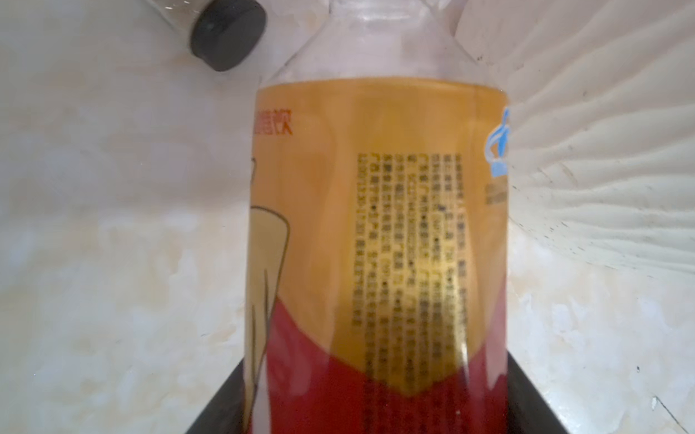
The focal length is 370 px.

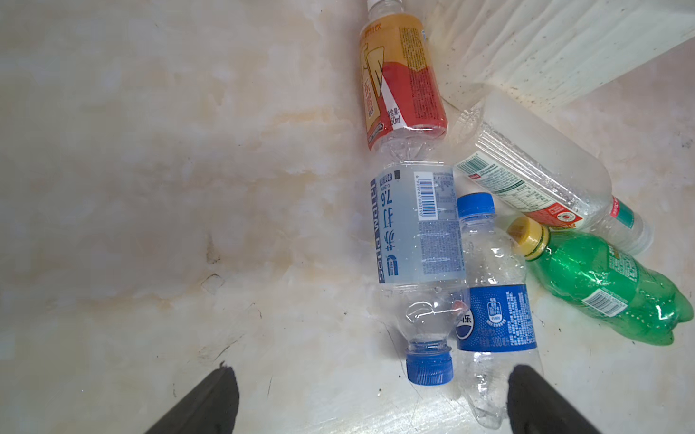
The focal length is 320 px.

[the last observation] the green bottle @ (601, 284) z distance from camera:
0.234m
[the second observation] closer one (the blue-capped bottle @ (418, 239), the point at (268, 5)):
the blue-capped bottle @ (418, 239)
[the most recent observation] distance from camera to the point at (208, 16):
0.264m
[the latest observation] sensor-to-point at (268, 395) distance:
0.224m
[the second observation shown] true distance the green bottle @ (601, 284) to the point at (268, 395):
0.257m
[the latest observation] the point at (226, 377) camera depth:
0.101m
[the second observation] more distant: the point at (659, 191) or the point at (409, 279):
the point at (659, 191)
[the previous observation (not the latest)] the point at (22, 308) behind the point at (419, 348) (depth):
0.127m
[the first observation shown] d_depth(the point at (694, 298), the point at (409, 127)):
0.174m
